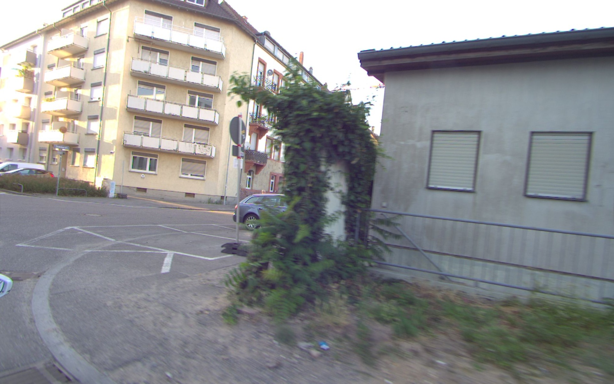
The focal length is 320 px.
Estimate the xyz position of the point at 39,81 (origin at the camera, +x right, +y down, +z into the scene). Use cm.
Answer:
(-2886, -1227, 3384)

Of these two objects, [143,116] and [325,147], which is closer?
[325,147]

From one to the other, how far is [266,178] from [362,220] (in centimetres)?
2999

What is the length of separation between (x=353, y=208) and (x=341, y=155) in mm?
1135

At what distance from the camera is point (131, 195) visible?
26066 mm

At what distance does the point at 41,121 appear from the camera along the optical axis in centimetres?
3333

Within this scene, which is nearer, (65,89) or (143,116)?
(143,116)

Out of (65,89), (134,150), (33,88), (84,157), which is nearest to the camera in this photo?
(134,150)

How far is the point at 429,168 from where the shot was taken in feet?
18.9

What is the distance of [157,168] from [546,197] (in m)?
27.2

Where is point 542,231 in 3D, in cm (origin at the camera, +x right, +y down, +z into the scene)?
(307, 39, 414)

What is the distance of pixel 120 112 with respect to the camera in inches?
1007

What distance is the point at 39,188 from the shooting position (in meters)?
19.2

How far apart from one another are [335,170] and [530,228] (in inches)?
133

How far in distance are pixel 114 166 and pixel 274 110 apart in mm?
26536

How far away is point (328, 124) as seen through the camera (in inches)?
146

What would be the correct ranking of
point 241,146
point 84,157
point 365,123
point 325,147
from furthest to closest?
point 84,157
point 241,146
point 365,123
point 325,147

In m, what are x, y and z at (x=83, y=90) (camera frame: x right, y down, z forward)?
(-20.59, -9.74, 28.88)

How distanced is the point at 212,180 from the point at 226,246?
68.7 ft

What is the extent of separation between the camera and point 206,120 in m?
26.3

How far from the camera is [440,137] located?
5.73 meters

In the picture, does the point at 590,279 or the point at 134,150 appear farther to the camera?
the point at 134,150

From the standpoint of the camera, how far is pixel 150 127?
86.2 feet
